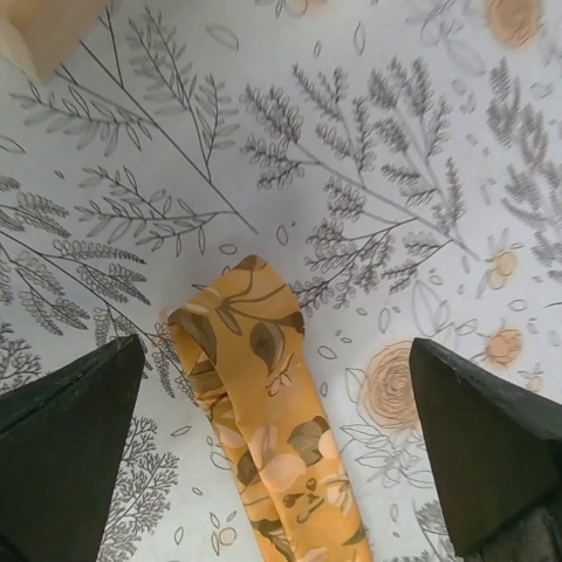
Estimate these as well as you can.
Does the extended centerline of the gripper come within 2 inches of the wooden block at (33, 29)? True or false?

False

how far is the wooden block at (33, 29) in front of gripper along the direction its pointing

3 centimeters

